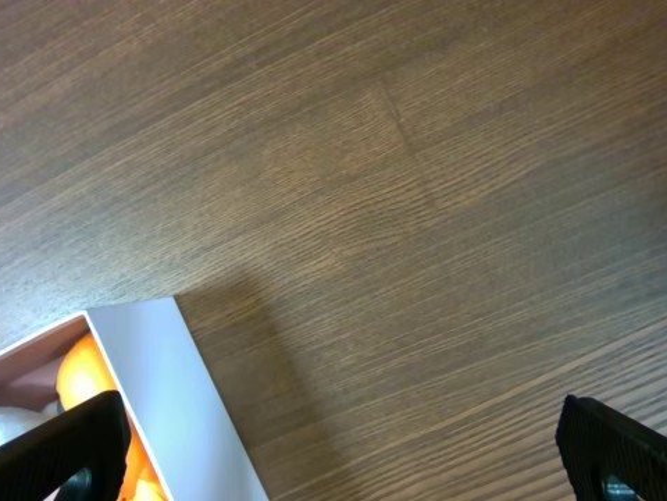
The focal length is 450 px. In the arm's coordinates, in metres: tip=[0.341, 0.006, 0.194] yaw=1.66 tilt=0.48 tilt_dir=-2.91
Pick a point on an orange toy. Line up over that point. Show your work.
Orange toy: pixel (85, 380)
Where the gripper would land: (378, 316)
Offset right in the picture ≈ -0.164 m
Offset up in the picture ≈ -0.034 m
Picture right, in the arm's axes = (cos(yaw), sin(yaw)) = (cos(1.66), sin(1.66)) = (-0.089, 0.996)
Picture up, in the arm's axes = (-sin(yaw), cos(yaw)) = (-0.996, -0.089)
Move = offset right × picture right + offset up × picture up = -0.164 × (-0.089, 0.996) + (-0.034) × (-0.996, -0.089) = (0.048, -0.160) m
Goal = tip + move = (0.341, 0.006) + (0.048, -0.160) = (0.389, -0.154) m
Distance to move = √(0.048² + (-0.160)²) = 0.167 m
Lined up to begin with (within 0.02 m)? 0.167 ≥ 0.02, so no
